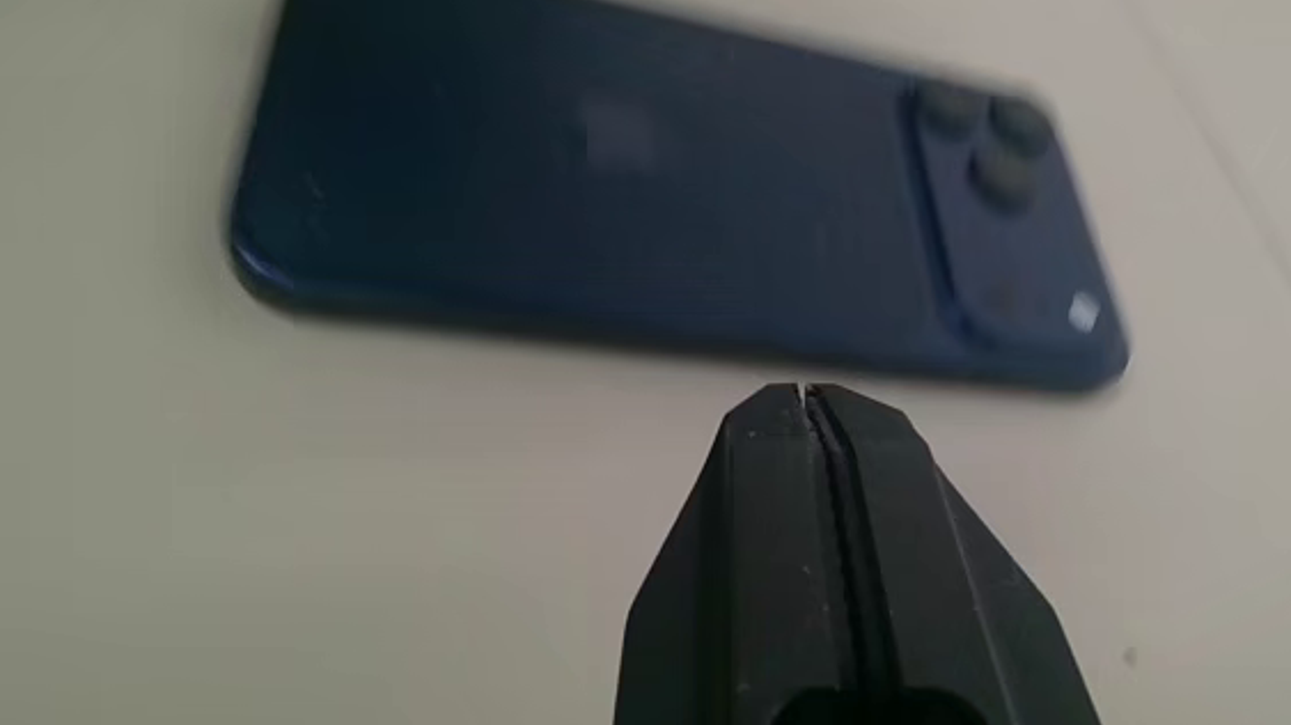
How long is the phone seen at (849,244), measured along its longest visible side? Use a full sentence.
Based on the photo, the length of the phone seen at (849,244) is estimated at 16.2 cm.
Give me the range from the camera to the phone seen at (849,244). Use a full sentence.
The camera sees the phone seen at (849,244) at a depth of 17.3 cm.
